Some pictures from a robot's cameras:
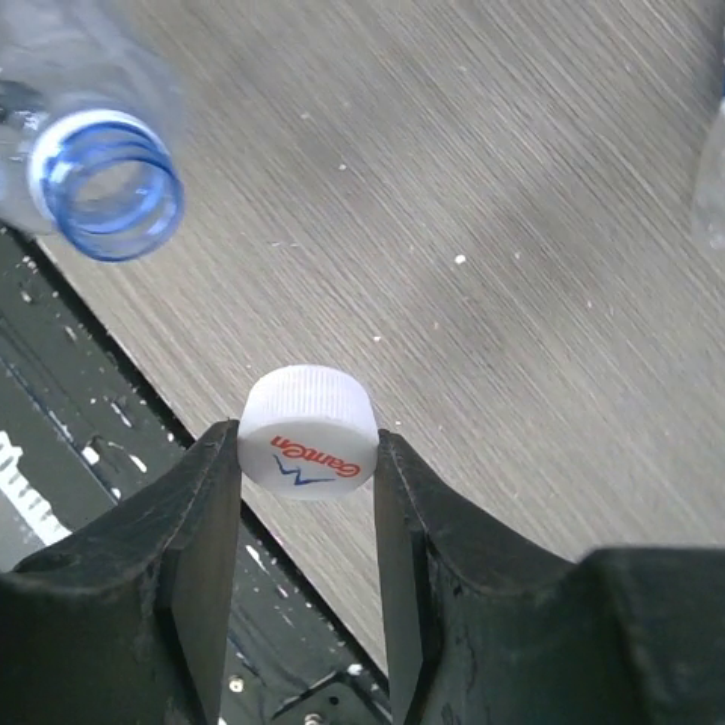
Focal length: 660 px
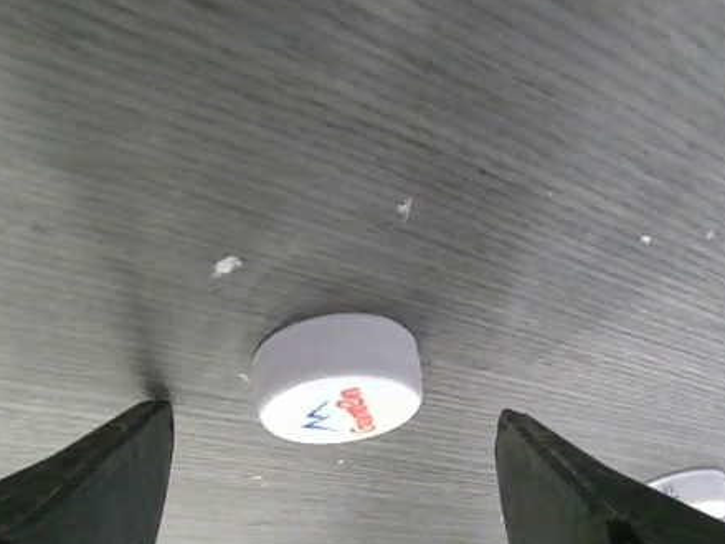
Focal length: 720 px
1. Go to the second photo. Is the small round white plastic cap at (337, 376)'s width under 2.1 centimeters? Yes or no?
No.
